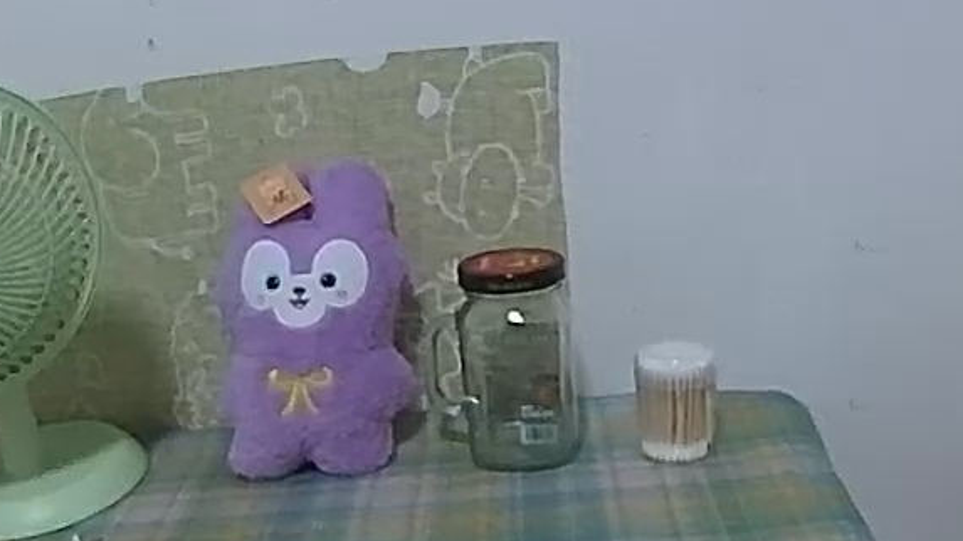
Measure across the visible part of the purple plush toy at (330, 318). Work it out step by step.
Actual size ≈ 12.2 cm
Edge pixels: (226, 325), (395, 314)
Size in the image = sqrt((395 - 226)^2 + (325 - 314)^2) = 169 px
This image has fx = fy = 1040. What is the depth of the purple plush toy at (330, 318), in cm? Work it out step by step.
Depth = focal length * actual size / size in the image = 1040 * 12.2 / 169 = 75.1 cm
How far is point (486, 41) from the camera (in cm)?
71.6
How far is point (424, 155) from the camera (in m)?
0.747
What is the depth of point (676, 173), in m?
0.759
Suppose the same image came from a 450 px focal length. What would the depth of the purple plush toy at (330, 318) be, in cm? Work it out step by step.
Depth = focal length * actual size / size in the image = 450 * 12.2 / 169 = 32.5 cm
